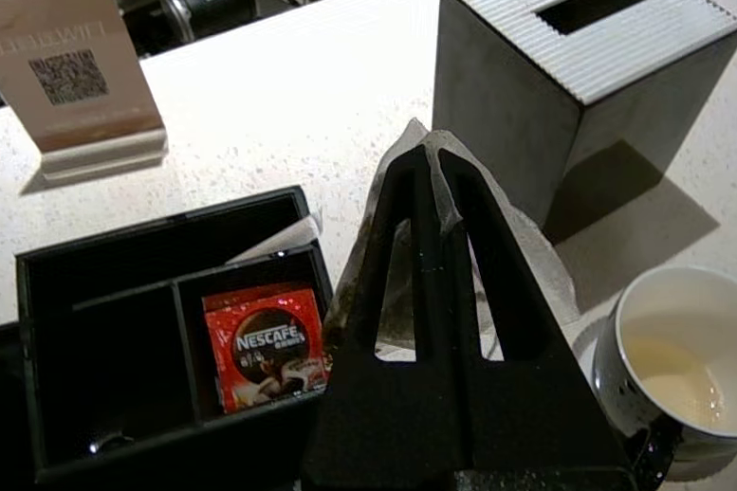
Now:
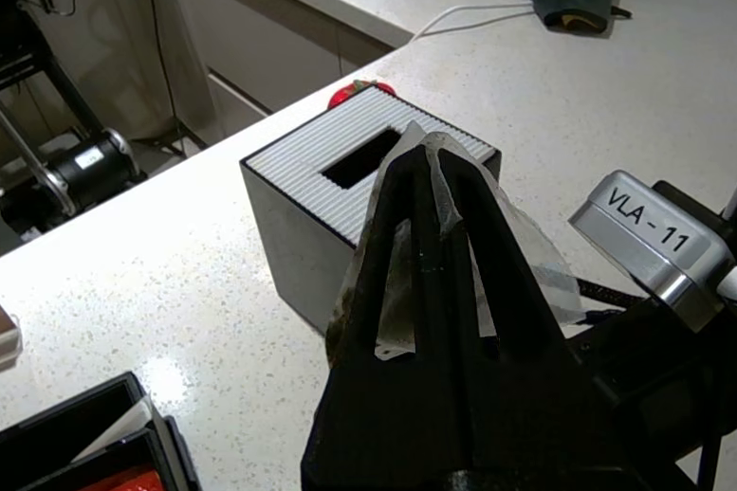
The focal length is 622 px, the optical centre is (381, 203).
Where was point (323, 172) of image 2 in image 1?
[538, 12]
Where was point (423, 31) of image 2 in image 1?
out of view
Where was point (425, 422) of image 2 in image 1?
on the gripper
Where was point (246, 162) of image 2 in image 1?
out of view
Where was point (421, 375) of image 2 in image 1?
on the gripper
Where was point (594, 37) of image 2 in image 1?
out of view
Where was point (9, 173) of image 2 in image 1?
out of view
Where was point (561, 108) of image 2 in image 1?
out of view
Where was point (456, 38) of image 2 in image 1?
out of view
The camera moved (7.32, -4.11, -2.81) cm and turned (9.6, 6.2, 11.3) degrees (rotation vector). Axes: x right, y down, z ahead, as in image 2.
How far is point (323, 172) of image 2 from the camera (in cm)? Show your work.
In image 1: (538, 12)
Lens distortion: small
Without the rotation = (538, 12) rotated by (-9.6, -6.2, -11.3) degrees = (436, 104)
Disparity in x = 436 - 323 = 113 px
Pixels from centre = 436 - 381 = 55 px
Depth = (focal length · move right - pixels from centre · move ahead) / disparity = (622 · 7.32 - 55 · (-2.81)) / 113 = (4553.04 - (-154.55)) / 113 = 4707.59 / 113 = 41.7 cm
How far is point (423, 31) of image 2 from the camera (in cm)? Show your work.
In image 1: out of view, so can't triangulate
Estimated depth ≈ 83.4 cm
